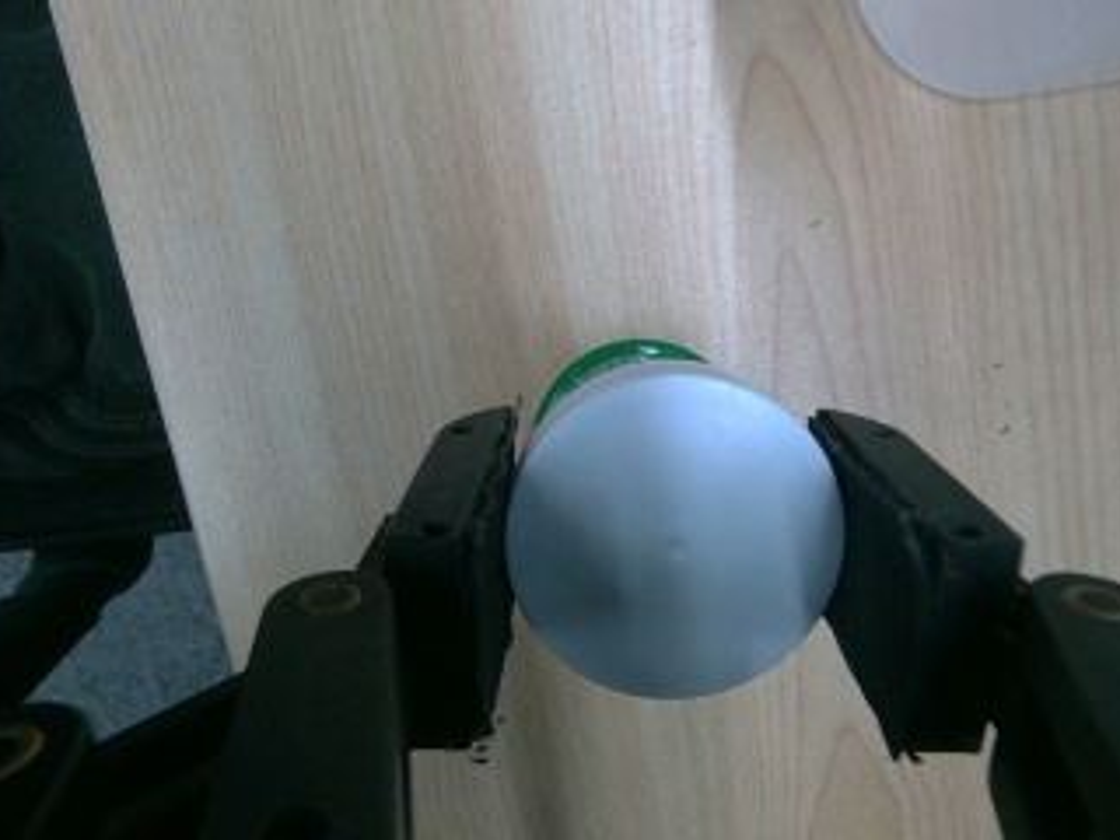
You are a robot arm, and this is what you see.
Operator: How about the small bottle @ (677, 519), does it exceed 0.02 m across? (Y/N)
Robot: Y
